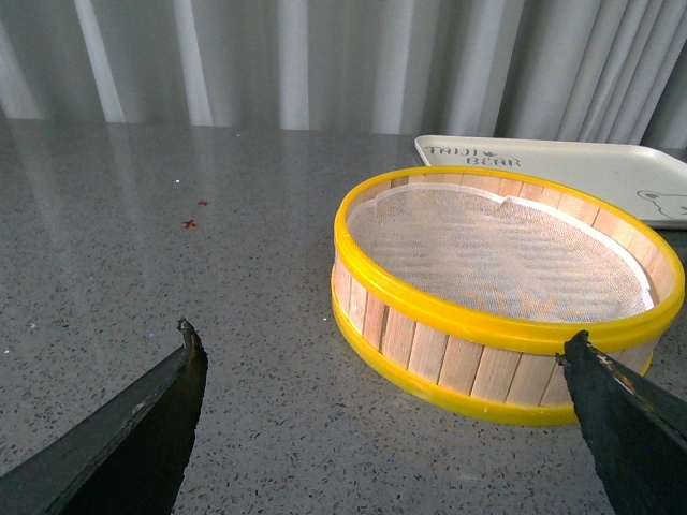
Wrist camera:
The real-world width of the steamer basket located at (478,364) is close to eighteen centimetres.
